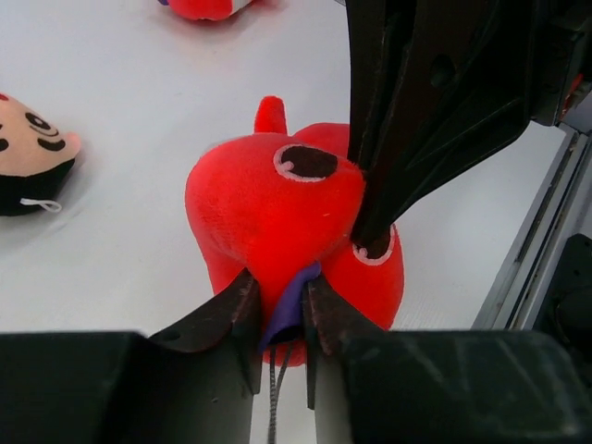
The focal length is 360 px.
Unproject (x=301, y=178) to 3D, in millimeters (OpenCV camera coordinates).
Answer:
(1, -16, 122)

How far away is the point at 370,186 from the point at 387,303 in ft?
0.189

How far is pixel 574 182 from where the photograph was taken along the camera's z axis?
438mm

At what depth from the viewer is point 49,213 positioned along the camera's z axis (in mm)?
343

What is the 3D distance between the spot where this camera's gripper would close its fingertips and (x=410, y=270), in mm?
241

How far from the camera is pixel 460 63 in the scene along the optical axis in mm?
89

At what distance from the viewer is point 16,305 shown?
12.03 inches

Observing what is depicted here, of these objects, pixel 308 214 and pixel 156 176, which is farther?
pixel 156 176

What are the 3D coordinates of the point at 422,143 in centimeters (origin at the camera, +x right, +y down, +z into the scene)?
(4.1, -2.8, 12.1)

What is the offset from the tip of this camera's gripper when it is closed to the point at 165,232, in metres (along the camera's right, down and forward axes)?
(-0.122, -0.011, 0.198)

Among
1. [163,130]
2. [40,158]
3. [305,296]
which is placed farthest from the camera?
[163,130]

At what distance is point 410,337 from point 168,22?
54.4 cm

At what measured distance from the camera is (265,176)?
0.124m

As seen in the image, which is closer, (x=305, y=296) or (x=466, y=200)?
(x=305, y=296)

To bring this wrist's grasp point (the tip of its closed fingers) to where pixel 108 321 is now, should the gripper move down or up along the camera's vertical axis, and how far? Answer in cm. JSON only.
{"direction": "down", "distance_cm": 6.5}

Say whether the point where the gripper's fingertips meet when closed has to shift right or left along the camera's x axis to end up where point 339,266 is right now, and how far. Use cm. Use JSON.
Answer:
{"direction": "right", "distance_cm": 2.2}

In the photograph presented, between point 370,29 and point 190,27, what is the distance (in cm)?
44.5

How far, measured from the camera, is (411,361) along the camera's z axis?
0.107 feet

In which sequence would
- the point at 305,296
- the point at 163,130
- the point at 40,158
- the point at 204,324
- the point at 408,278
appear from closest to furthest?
the point at 204,324
the point at 305,296
the point at 40,158
the point at 408,278
the point at 163,130

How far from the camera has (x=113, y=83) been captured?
1.364 feet

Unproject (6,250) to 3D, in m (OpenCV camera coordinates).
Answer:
(-0.264, 0.021, 0.324)

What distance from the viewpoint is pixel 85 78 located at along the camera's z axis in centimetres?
41.5

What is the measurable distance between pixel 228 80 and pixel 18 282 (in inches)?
11.97

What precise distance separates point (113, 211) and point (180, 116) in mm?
132

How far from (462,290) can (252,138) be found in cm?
29.6

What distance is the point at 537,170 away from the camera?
16.96 inches

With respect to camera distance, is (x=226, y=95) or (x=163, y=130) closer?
(x=163, y=130)
